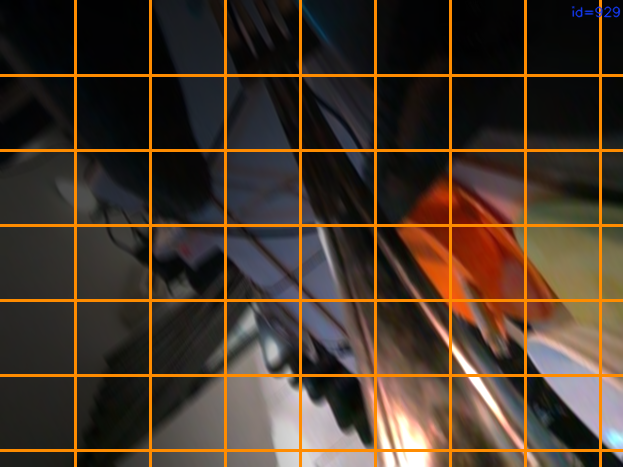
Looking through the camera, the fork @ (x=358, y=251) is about 6.4 centimeters away.
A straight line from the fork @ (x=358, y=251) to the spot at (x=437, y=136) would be 2.4 centimeters long.
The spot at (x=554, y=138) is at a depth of 21.7 centimeters.
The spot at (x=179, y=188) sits 8.8 centimeters from the camera.
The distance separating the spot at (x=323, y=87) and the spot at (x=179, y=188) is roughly 42.8 centimeters.
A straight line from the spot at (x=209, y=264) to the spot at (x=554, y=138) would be 49.3 centimeters long.
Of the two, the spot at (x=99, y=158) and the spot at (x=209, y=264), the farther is the spot at (x=209, y=264).
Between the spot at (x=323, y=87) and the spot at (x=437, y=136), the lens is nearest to the spot at (x=437, y=136).
